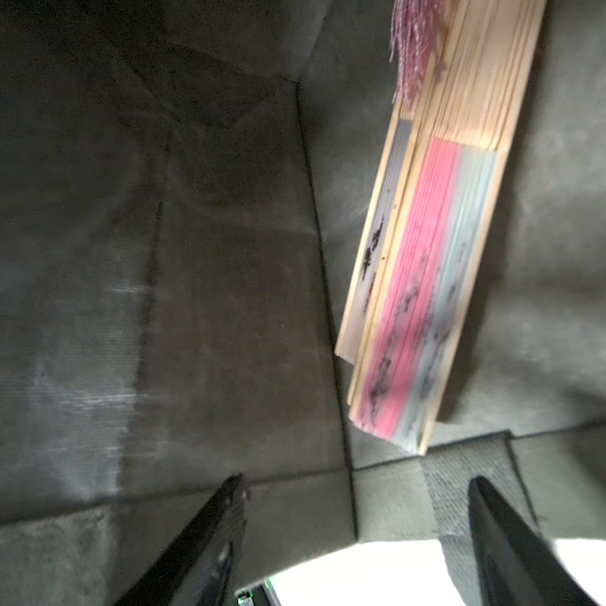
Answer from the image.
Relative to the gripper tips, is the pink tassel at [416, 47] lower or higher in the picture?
higher

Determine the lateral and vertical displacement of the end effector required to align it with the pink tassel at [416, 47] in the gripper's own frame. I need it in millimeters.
right by 24 millimeters, up by 112 millimeters

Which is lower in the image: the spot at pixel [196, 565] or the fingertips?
the spot at pixel [196, 565]

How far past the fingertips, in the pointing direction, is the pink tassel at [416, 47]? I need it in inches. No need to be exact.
about 4 inches

